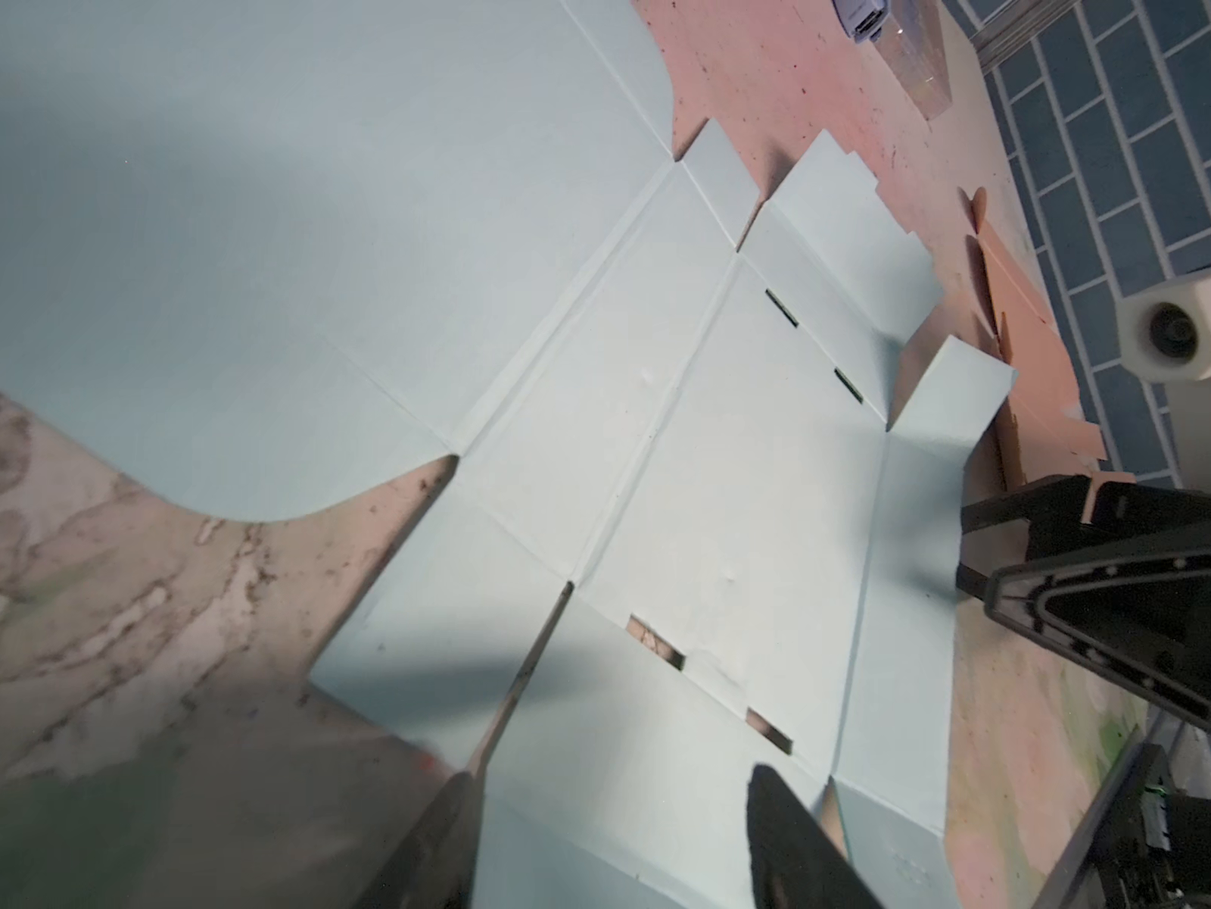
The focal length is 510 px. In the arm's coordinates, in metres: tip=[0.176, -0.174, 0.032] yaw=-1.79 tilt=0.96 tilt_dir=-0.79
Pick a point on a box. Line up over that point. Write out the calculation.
Box: pixel (687, 472)
Where the gripper would land: (535, 771)
Gap right in the image ≈ 0.049 m
Gap up in the image ≈ 0.073 m
Image right, in the arm's axes = (cos(yaw), sin(yaw)) = (cos(-1.79), sin(-1.79)) = (-0.217, -0.976)
Image up, in the arm's axes = (-sin(yaw), cos(yaw)) = (0.976, -0.217)
Move = gap right · image right + gap up · image up = 0.049 · (-0.217, -0.976) + 0.073 · (0.976, -0.217) = (0.061, -0.064) m
New position = tip + move = (0.176, -0.174) + (0.061, -0.064) = (0.237, -0.238) m
Length of the move = √(0.061² + (-0.064)²) = 0.088 m
Lined up before the move (within 0.02 m)? 0.088 ≥ 0.02, so no
